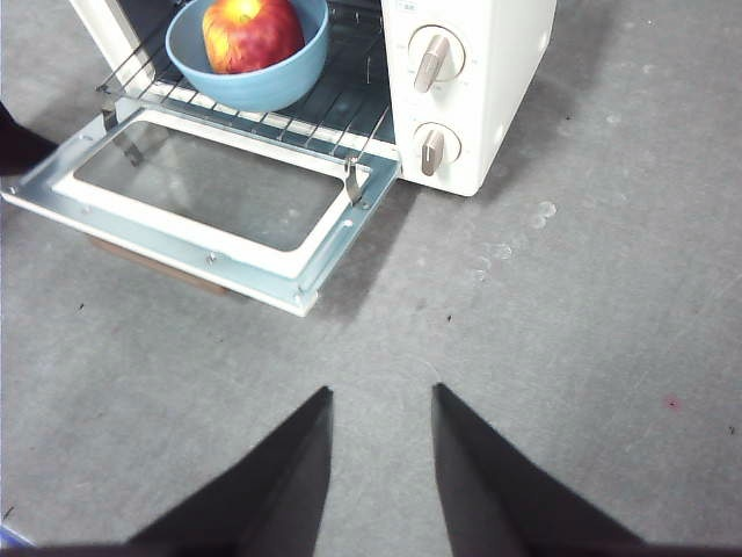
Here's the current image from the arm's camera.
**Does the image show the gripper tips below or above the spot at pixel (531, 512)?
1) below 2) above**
2

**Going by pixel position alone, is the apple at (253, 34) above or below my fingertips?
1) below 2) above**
2

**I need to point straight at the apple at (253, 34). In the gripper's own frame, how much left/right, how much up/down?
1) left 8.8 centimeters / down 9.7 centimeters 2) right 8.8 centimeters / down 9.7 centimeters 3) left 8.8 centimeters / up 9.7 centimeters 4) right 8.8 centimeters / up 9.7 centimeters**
3

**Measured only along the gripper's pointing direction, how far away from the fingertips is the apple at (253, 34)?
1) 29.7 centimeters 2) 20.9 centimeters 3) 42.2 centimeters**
1

